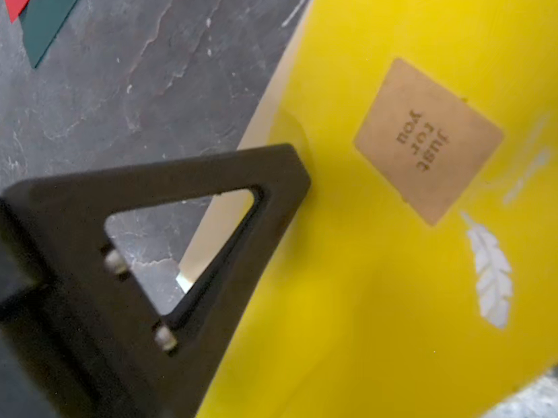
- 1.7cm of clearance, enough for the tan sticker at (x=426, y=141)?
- no
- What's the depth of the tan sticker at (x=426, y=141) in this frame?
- around 11.2cm
